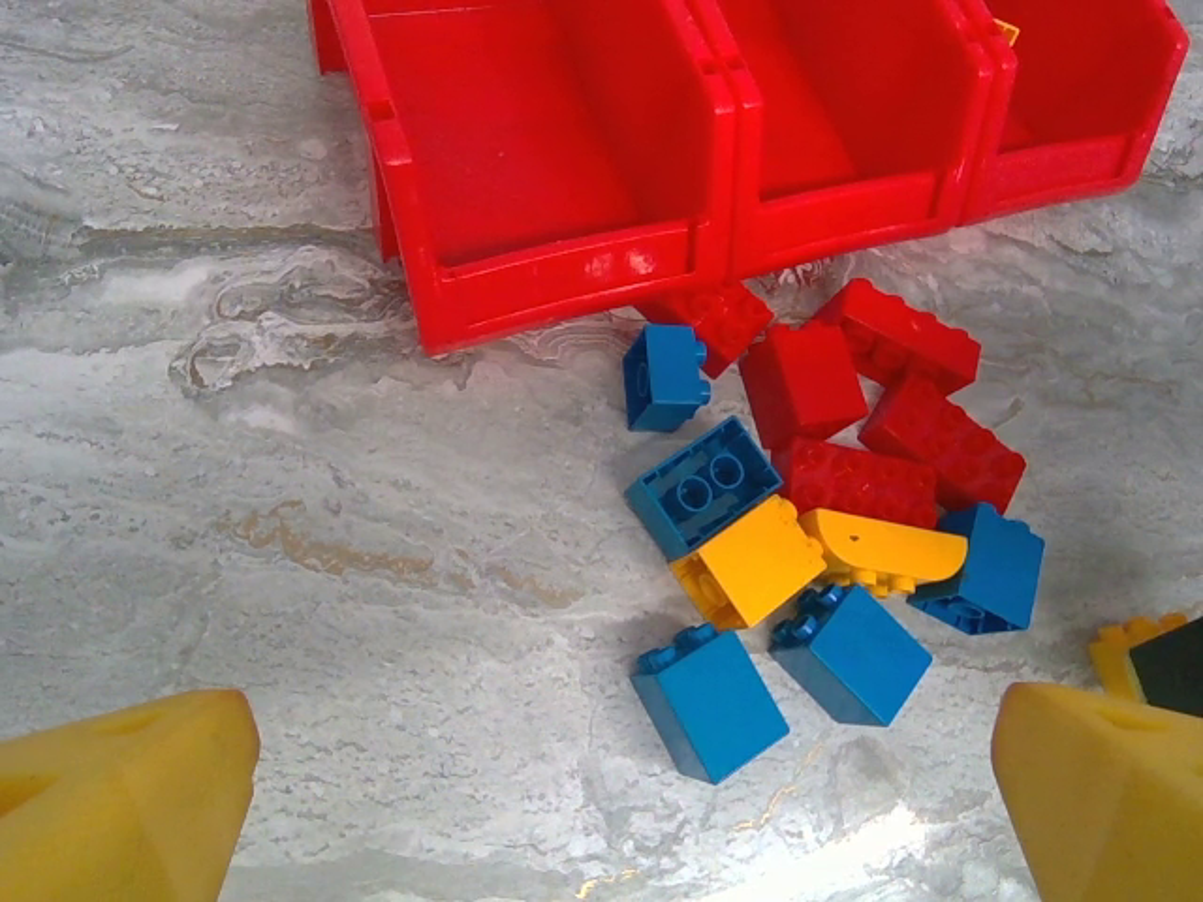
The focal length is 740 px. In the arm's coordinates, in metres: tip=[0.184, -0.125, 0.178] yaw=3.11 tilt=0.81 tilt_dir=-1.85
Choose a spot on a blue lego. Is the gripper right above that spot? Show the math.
Blue lego: pixel (858, 662)
Going straight down, the gripper lands at: (493, 716)
Error right in the image: about 0.121 m
Error up in the image: about 0.017 m
Image right, in the arm's axes = (cos(yaw), sin(yaw)) = (cos(3.11), sin(3.11)) = (-1.000, 0.032)
Image up, in the arm's axes = (-sin(yaw), cos(yaw)) = (-0.032, -1.000)
Move = error right * image right + error up * image up = 0.121 * (-1.000, 0.032) + 0.017 * (-0.032, -1.000) = (-0.122, -0.013) m
New position = tip + move = (0.184, -0.125) + (-0.122, -0.013) = (0.062, -0.138) m
Distance to move = sqrt((-0.122)^2 + (-0.013)^2) = 0.123 m
Lined up (within 0.02 m)? 0.123 >= 0.02, so no
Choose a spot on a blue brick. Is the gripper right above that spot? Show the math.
Blue brick: pixel (987, 596)
Going straight down, the gripper lands at: (493, 716)
Error right in the image: about 0.177 m
Error up in the image: about 0.042 m
Image right, in the arm's axes = (cos(yaw), sin(yaw)) = (cos(3.11), sin(3.11)) = (-1.000, 0.032)
Image up, in the arm's axes = (-sin(yaw), cos(yaw)) = (-0.032, -1.000)
Move = error right * image right + error up * image up = 0.177 * (-1.000, 0.032) + 0.042 * (-0.032, -1.000) = (-0.178, -0.036) m
New position = tip + move = (0.184, -0.125) + (-0.178, -0.036) = (0.006, -0.161) m
Distance to move = sqrt((-0.178)^2 + (-0.036)^2) = 0.182 m
Lined up (within 0.02 m)? 0.182 >= 0.02, so no
